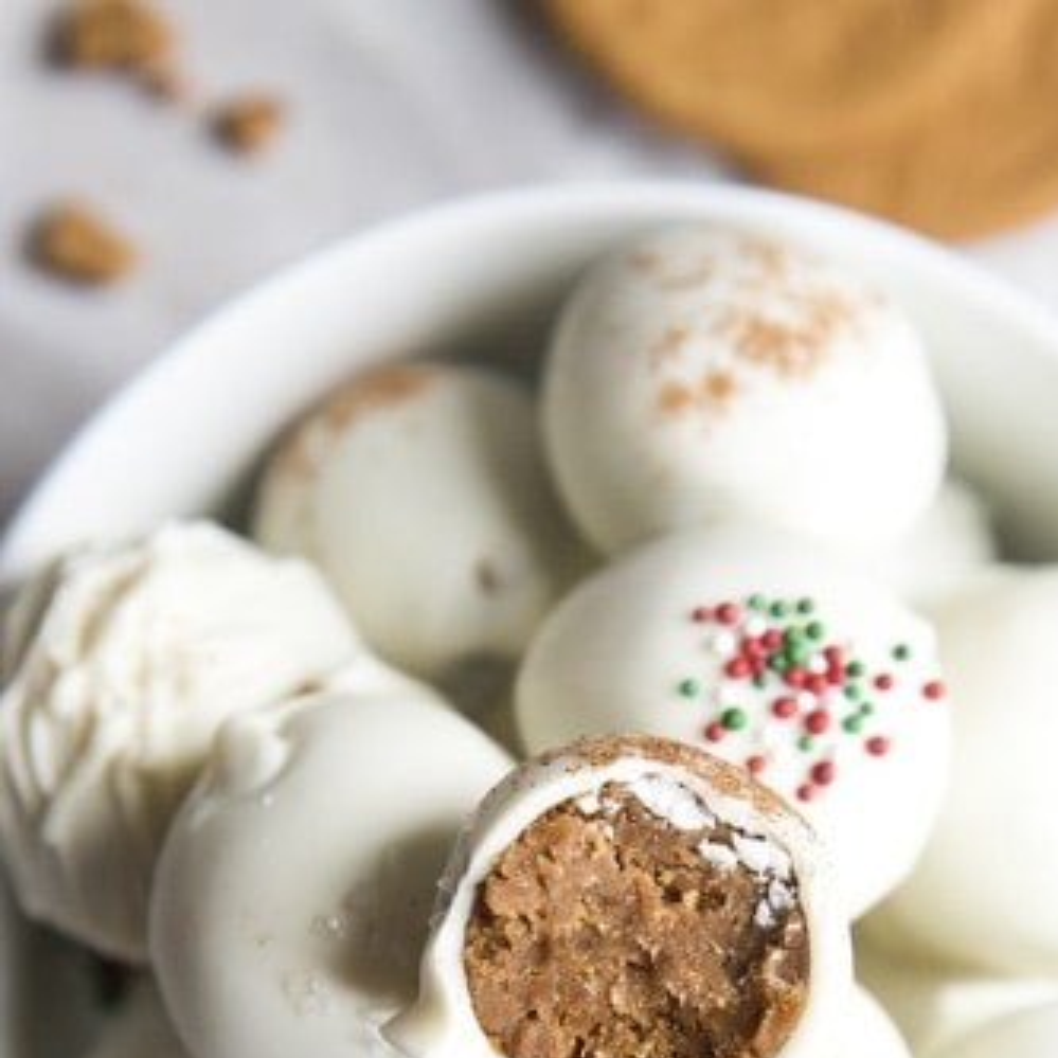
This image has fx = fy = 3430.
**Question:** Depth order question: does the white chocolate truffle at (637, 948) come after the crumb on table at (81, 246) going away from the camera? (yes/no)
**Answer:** No

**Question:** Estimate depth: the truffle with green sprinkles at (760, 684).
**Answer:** Roughly 27.4 centimetres from the viewpoint.

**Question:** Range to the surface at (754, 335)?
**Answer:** I'd estimate 29.1 centimetres.

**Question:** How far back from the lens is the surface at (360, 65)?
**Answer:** Approximately 35.7 centimetres.

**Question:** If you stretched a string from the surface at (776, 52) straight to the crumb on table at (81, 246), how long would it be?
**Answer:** approx 7.5 centimetres

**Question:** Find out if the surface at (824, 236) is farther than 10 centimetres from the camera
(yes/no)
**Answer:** Yes

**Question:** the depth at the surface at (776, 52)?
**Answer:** About 35.7 centimetres.

